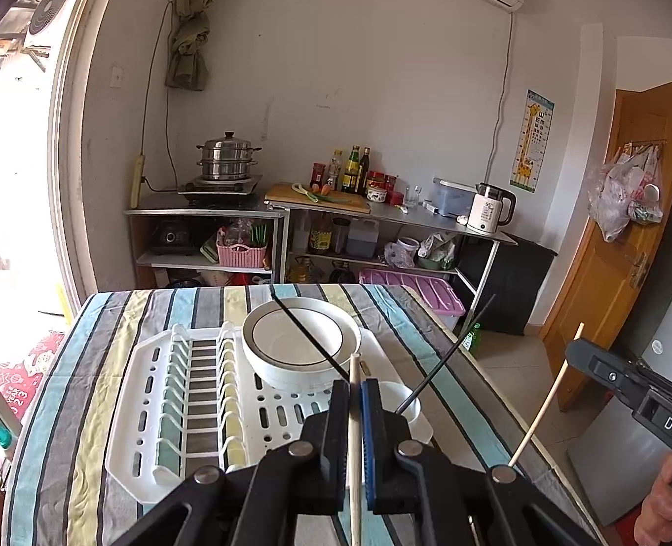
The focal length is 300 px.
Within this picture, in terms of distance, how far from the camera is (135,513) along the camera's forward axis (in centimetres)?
18.1

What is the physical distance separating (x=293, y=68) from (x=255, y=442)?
164.5cm

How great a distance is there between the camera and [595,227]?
1.439m

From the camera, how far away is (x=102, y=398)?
0.978 ft

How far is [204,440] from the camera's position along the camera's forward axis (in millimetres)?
284

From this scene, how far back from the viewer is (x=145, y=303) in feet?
1.653

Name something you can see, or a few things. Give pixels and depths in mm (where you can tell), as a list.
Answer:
- white dish rack [160, 415]: 280 mm
- pale wooden chopstick [355, 464]
- small white cup [390, 392]: 323 mm

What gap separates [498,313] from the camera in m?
1.821

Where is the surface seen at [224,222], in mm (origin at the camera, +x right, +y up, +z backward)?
(-522, 245, -1346)

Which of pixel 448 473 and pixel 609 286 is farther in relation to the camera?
pixel 609 286

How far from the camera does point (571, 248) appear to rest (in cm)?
160.9

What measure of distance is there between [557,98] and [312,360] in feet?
7.301

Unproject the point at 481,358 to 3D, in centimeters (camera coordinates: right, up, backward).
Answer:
(86.0, -49.1, -159.8)

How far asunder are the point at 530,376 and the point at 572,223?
3.422ft

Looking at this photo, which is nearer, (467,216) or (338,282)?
(467,216)

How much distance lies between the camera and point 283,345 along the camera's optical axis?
378 mm

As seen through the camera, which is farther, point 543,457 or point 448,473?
point 543,457

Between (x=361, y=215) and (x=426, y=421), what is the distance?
982 mm
